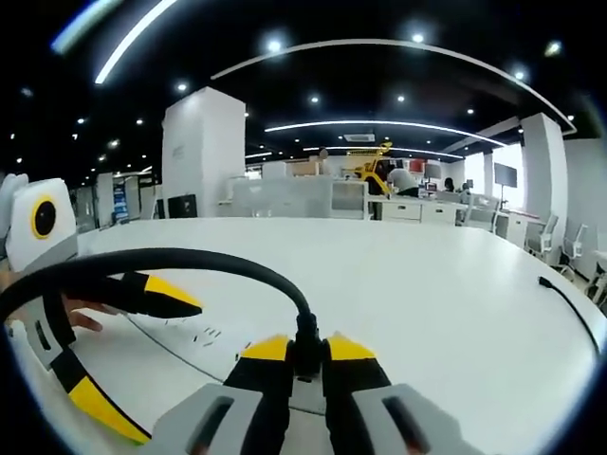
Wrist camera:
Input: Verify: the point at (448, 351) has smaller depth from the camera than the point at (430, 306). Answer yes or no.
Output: yes
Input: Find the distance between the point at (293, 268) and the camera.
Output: ~28.2 cm
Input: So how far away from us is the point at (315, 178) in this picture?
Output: ~72.9 cm
